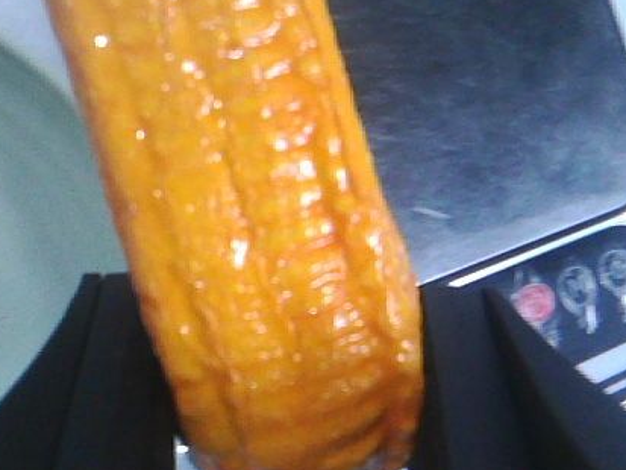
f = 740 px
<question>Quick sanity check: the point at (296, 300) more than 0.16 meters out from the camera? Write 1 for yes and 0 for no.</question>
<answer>0</answer>
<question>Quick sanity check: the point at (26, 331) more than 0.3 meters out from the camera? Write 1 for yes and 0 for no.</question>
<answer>0</answer>
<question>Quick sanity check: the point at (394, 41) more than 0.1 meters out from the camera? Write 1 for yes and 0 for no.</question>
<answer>1</answer>
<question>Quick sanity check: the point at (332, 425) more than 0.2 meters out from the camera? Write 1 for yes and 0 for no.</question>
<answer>0</answer>
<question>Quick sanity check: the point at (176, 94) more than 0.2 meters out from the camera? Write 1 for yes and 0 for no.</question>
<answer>0</answer>
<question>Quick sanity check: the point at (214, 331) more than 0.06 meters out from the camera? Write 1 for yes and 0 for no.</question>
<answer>1</answer>
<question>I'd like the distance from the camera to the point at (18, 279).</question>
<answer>0.20 meters</answer>
